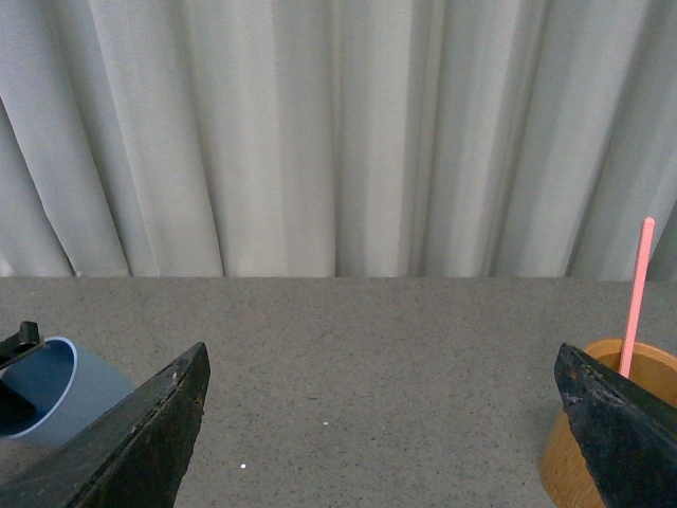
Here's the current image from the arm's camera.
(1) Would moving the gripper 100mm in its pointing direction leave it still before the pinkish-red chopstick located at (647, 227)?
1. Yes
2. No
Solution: 1
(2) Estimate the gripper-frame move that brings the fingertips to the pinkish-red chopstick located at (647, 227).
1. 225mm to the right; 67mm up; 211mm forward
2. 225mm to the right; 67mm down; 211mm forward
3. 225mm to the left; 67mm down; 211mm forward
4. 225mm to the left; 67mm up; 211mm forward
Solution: 2
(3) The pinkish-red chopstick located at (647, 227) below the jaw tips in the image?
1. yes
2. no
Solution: 2
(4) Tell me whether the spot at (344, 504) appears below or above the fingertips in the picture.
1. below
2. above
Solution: 1
